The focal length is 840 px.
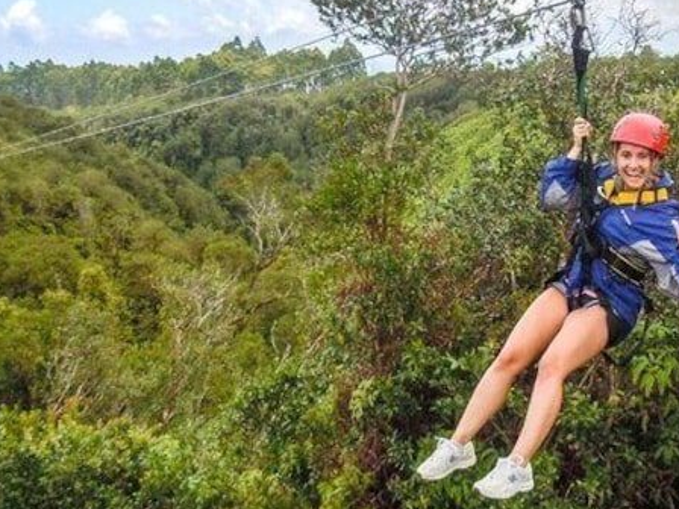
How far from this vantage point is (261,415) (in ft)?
24.3

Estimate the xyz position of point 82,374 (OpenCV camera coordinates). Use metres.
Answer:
(-5.28, 2.46, 17.92)

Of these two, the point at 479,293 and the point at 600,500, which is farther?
the point at 479,293

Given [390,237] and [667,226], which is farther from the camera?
[390,237]

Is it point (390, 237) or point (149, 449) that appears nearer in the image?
point (390, 237)

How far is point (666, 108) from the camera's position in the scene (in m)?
5.89

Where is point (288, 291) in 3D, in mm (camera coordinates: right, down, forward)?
(-1510, 1100, 25607)

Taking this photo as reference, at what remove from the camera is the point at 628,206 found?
12.7ft

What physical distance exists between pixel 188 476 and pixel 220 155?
212 feet

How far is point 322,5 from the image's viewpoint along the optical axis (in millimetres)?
17786

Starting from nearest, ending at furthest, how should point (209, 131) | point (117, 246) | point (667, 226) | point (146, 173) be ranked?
point (667, 226) → point (117, 246) → point (146, 173) → point (209, 131)

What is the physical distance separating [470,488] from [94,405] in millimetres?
13403

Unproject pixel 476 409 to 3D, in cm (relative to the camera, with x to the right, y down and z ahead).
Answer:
(65, 72, 395)

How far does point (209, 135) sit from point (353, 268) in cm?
6663

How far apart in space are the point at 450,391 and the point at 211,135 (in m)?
67.0

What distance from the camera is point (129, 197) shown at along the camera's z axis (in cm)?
5180

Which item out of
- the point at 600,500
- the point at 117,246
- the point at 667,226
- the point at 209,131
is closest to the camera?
the point at 667,226

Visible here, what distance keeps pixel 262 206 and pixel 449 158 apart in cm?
1833

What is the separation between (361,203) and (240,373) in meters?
11.6

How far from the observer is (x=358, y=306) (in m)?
5.99

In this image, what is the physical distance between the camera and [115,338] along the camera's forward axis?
2163 centimetres

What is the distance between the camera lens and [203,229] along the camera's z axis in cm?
4839

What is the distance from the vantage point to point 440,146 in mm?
6360
